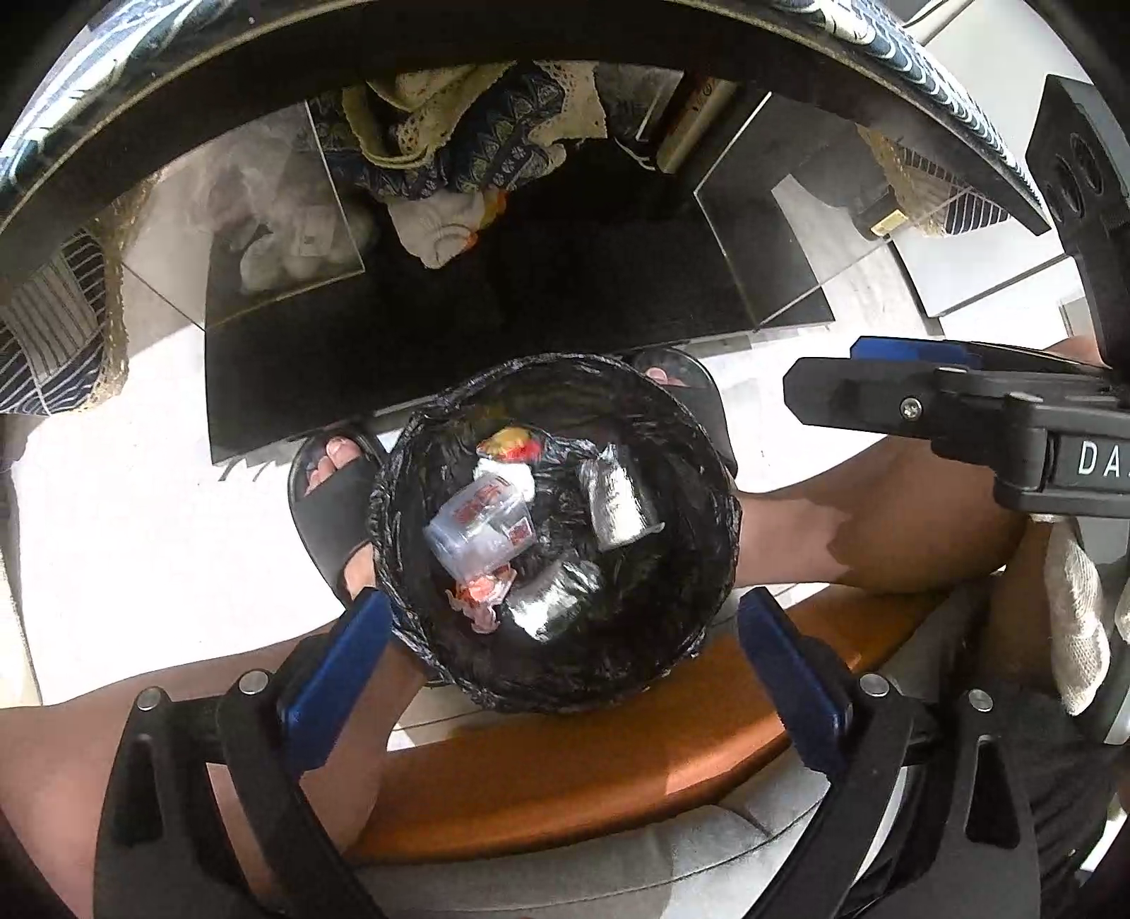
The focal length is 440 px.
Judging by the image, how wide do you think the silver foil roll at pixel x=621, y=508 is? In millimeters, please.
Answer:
Maybe 53mm.
